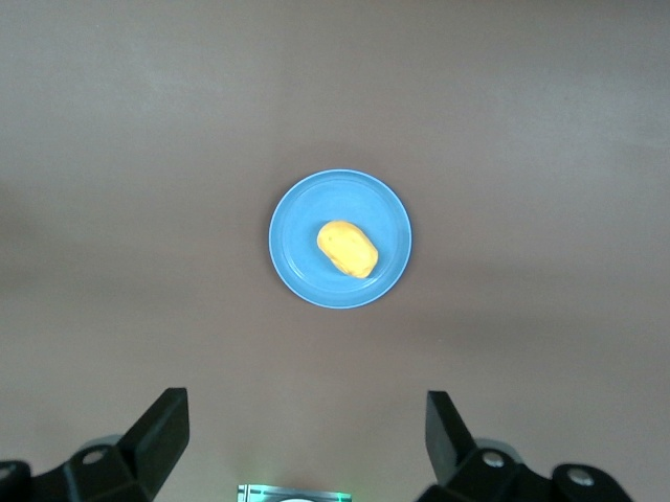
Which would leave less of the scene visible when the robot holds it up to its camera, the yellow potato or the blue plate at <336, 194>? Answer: The blue plate
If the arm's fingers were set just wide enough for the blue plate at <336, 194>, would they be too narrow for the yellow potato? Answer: No
